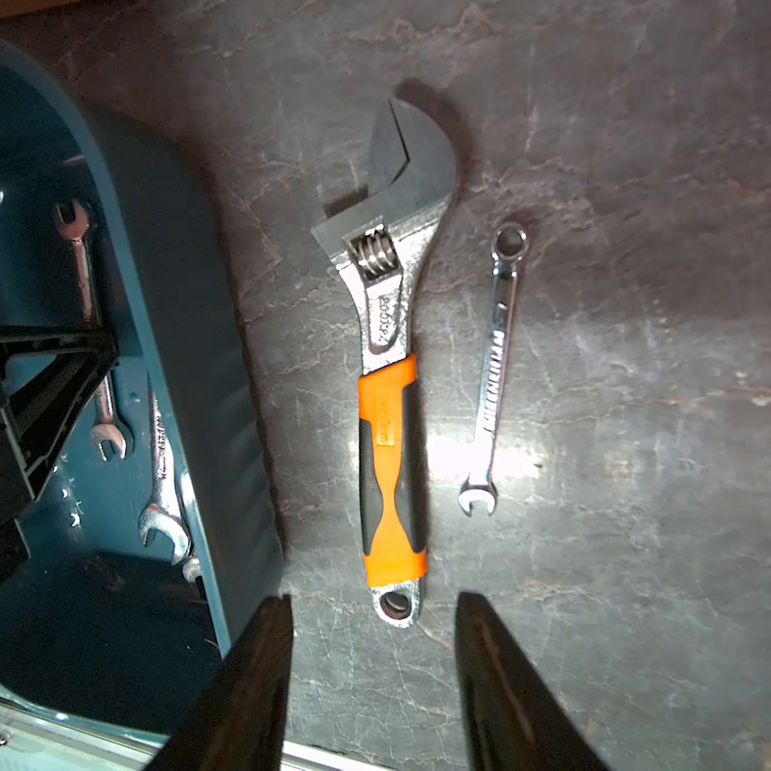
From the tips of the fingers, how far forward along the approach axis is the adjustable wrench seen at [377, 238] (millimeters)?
100 mm

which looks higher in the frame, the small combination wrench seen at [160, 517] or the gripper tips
the small combination wrench seen at [160, 517]

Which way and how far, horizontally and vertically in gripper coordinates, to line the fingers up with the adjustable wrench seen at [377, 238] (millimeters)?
2 mm to the right; 58 mm up

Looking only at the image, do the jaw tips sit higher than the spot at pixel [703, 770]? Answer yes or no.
yes

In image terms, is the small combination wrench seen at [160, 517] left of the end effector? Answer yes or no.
yes

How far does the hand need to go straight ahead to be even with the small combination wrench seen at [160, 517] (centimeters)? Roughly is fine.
12 cm

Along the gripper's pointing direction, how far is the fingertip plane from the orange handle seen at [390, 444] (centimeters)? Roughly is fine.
8 cm

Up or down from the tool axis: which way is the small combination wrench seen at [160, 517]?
down

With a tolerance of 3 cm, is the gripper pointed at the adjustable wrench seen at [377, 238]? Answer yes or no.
no

